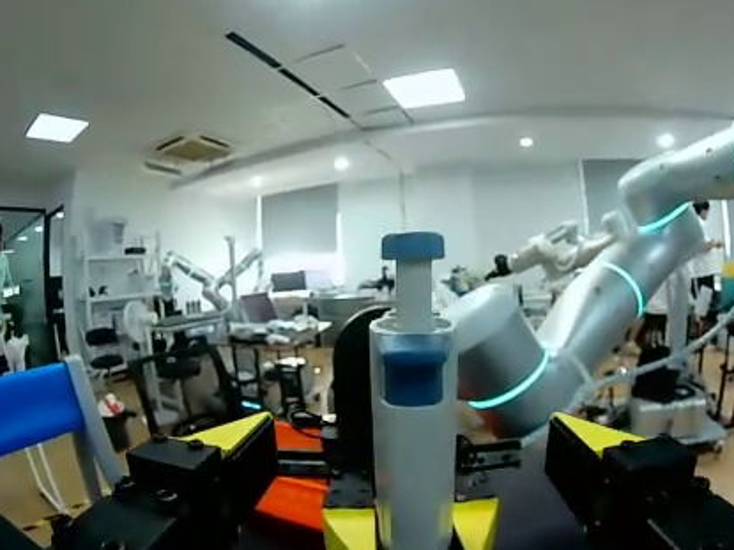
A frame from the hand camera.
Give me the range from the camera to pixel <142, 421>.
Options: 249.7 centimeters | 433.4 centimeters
249.7 centimeters

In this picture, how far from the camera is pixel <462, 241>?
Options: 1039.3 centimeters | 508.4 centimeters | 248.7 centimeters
508.4 centimeters

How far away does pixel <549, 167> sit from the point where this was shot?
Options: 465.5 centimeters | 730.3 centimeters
465.5 centimeters

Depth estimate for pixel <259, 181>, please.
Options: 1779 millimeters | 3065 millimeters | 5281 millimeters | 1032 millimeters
5281 millimeters

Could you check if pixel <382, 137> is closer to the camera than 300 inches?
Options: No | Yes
Yes

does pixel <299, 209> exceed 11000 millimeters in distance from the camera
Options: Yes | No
No

